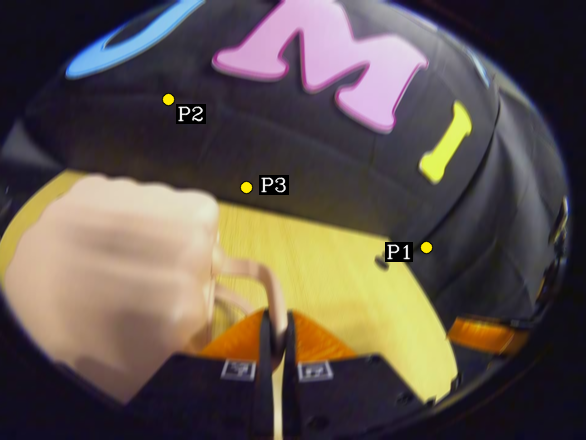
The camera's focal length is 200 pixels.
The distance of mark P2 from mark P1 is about 1.052 m.
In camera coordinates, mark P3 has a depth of 0.418 m.
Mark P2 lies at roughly 0.215 m from the camera.
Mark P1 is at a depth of 0.757 m.
